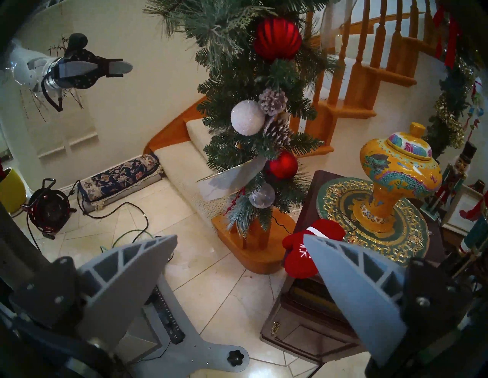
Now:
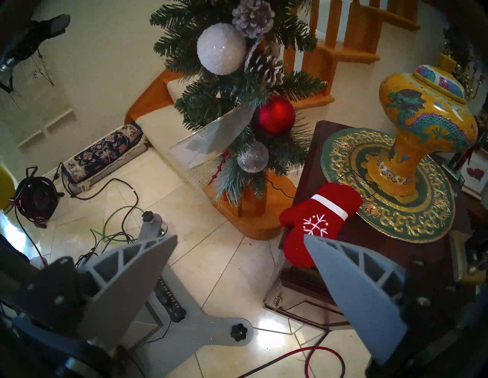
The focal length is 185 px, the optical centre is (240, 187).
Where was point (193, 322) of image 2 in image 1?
[191, 346]
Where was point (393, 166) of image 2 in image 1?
[372, 209]
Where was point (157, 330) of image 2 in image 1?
[155, 350]
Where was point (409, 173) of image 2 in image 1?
[385, 214]
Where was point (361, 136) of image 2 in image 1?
[350, 184]
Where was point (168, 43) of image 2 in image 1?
[208, 105]
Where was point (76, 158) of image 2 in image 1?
[94, 178]
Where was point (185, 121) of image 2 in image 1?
[209, 162]
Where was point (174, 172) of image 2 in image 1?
[185, 202]
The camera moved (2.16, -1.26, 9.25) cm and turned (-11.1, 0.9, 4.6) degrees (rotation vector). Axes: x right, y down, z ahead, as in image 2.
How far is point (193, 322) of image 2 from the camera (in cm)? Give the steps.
Match in image 1: (191, 346)
Lens distortion: too large to triangulate
Depth ≈ 64.6 cm
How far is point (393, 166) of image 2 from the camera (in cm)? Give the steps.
Match in image 1: (372, 209)
Lens distortion: too large to triangulate
Depth ≈ 25.8 cm
